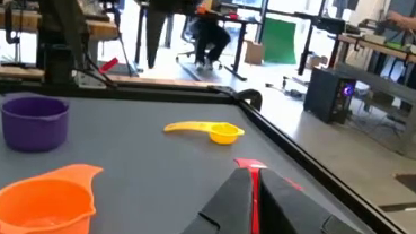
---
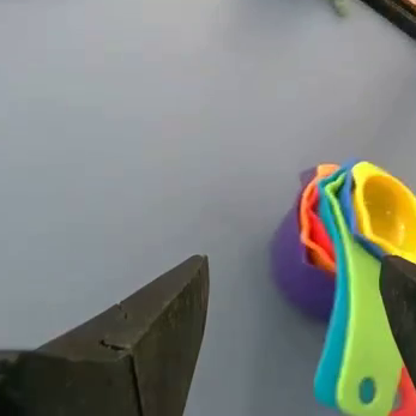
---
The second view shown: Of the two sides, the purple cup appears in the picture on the right.
